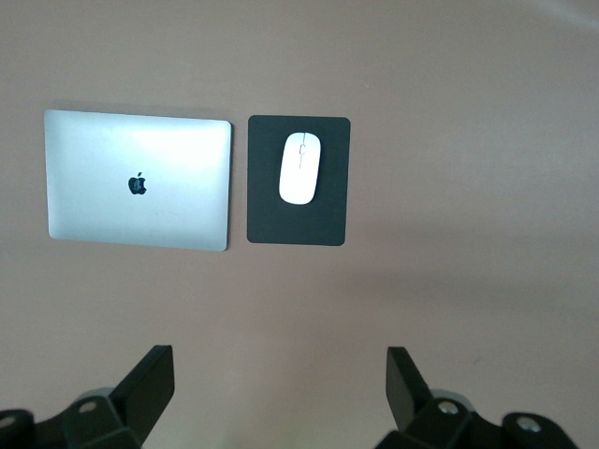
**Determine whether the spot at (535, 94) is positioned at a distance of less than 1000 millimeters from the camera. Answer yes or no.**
yes

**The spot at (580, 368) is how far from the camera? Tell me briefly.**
Roughly 636 millimeters from the viewpoint.

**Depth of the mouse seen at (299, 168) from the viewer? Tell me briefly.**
570 millimeters, roughly.

